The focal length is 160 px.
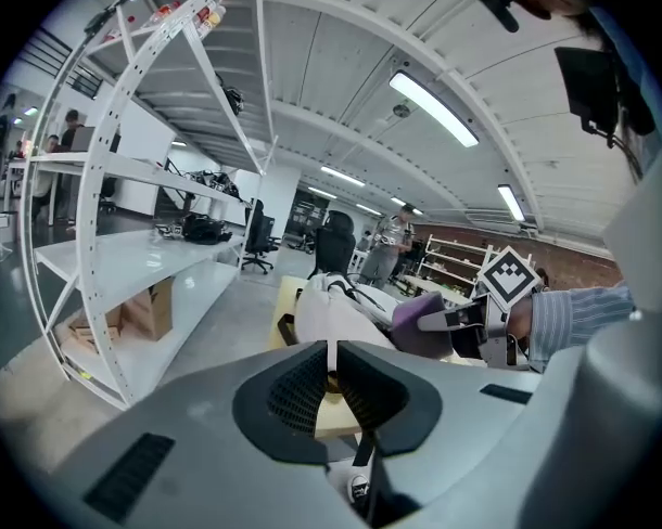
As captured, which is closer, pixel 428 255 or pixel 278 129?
pixel 278 129

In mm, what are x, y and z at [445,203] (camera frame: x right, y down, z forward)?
(3243, -1725, 3956)

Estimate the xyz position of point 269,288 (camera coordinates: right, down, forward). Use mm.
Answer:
(-853, 343, 2198)

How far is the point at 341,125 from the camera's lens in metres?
2.359

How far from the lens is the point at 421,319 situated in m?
0.258

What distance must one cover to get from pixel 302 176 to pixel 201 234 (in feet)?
16.094

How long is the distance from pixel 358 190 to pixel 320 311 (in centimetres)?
566.6

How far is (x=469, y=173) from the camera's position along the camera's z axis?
7.582 feet

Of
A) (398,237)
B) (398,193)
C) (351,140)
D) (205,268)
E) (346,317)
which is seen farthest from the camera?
(398,193)

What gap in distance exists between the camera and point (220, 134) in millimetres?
828

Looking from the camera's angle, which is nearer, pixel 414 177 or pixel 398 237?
pixel 398 237

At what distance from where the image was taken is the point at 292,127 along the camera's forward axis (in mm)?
2799

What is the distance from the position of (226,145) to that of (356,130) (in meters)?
2.426

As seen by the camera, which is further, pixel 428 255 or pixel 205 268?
pixel 428 255

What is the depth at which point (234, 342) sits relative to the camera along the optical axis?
3.581ft

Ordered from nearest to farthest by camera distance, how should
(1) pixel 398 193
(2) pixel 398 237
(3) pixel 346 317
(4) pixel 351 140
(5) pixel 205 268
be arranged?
1. (3) pixel 346 317
2. (5) pixel 205 268
3. (2) pixel 398 237
4. (4) pixel 351 140
5. (1) pixel 398 193

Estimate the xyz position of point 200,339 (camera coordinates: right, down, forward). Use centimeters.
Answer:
(-94.6, 55.3, 94.7)

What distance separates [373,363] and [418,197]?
5.483 m

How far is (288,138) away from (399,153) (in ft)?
8.550

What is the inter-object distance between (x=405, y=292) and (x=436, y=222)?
8.843ft

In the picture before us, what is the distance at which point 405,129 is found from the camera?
2002 millimetres

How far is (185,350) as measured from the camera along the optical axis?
2.623 ft

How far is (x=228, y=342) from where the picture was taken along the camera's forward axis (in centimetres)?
106.2
